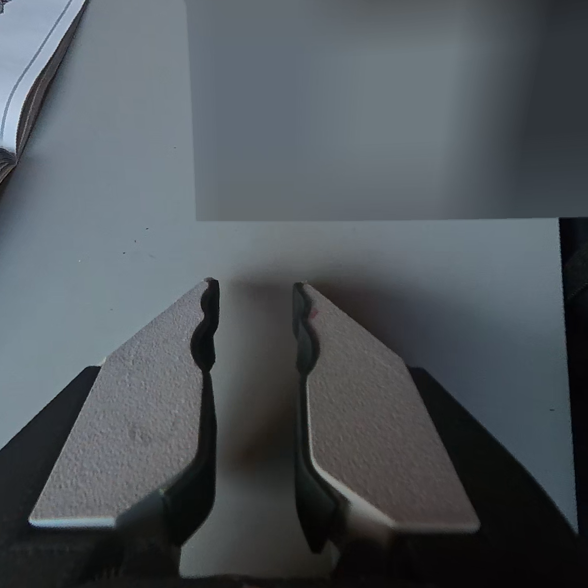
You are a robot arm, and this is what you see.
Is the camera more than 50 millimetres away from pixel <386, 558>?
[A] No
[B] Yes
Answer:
B
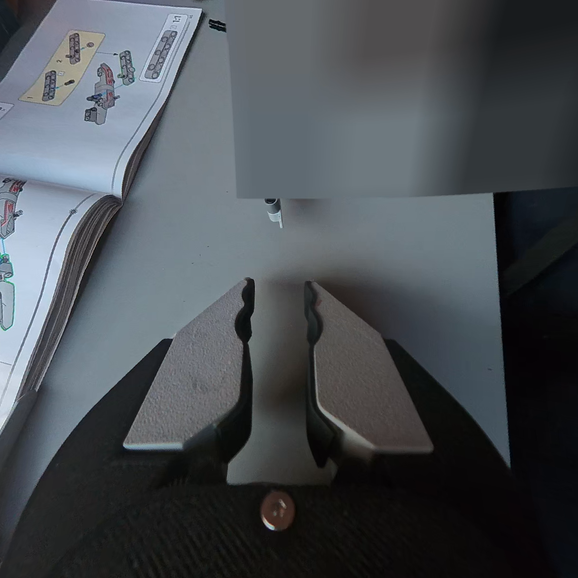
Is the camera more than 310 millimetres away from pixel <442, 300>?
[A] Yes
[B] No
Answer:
B
